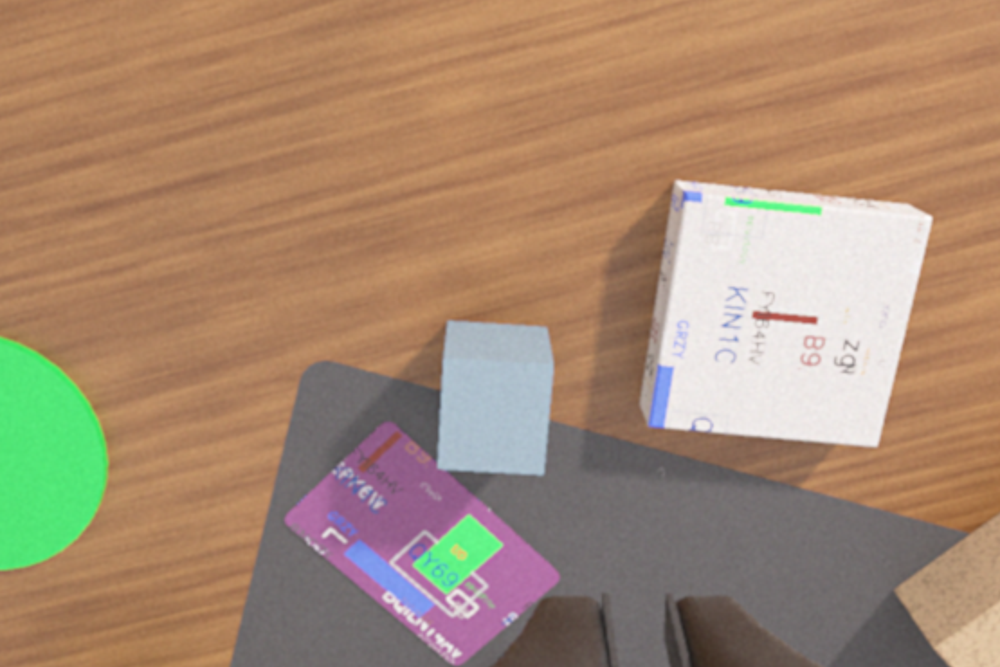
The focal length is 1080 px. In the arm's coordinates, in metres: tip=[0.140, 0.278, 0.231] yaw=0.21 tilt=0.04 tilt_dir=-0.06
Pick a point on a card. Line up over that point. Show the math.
Card: pixel (422, 545)
Where the gripper would land: (532, 182)
Offset right in the picture ≈ -0.039 m
Offset up in the picture ≈ -0.127 m
Picture right, in the arm's axes = (cos(yaw), sin(yaw)) = (cos(0.21), sin(0.21)) = (0.978, 0.208)
Picture up, in the arm's axes = (-sin(yaw), cos(yaw)) = (-0.208, 0.978)
Move = offset right × picture right + offset up × picture up = -0.039 × (0.978, 0.208) + (-0.127) × (-0.208, 0.978) = (-0.012, -0.132) m
Goal = tip + move = (0.140, 0.278) + (-0.012, -0.132) = (0.128, 0.146) m
Length of the move = √((-0.012)² + (-0.132)²) = 0.133 m
Lined up before the move (within 0.02 m)? 0.133 ≥ 0.02, so no
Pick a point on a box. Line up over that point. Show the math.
Box: pixel (781, 312)
Where the gripper would land: (532, 182)
Offset right in the picture ≈ 0.075 m
Offset up in the picture ≈ -0.037 m
Picture right, in the arm's axes = (cos(yaw), sin(yaw)) = (cos(0.21), sin(0.21)) = (0.978, 0.208)
Picture up, in the arm's axes = (-sin(yaw), cos(yaw)) = (-0.208, 0.978)
Move = offset right × picture right + offset up × picture up = 0.075 × (0.978, 0.208) + (-0.037) × (-0.208, 0.978) = (0.081, -0.021) m
Goal = tip + move = (0.140, 0.278) + (0.081, -0.021) = (0.221, 0.257) m
Length of the move = √(0.081² + (-0.021)²) = 0.084 m
Lined up before the move (within 0.02 m)? 0.084 ≥ 0.02, so no
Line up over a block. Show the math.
Block: pixel (494, 397)
Where the gripper would land: (532, 182)
Offset right in the picture ≈ -0.013 m
Offset up in the picture ≈ -0.057 m
Picture right, in the arm's axes = (cos(yaw), sin(yaw)) = (cos(0.21), sin(0.21)) = (0.978, 0.208)
Picture up, in the arm's axes = (-sin(yaw), cos(yaw)) = (-0.208, 0.978)
Move = offset right × picture right + offset up × picture up = -0.013 × (0.978, 0.208) + (-0.057) × (-0.208, 0.978) = (-0.001, -0.058) m
Goal = tip + move = (0.140, 0.278) + (-0.001, -0.058) = (0.139, 0.220) m
Length of the move = √((-0.001)² + (-0.058)²) = 0.058 m
Lined up before the move (within 0.02 m)? 0.058 ≥ 0.02, so no
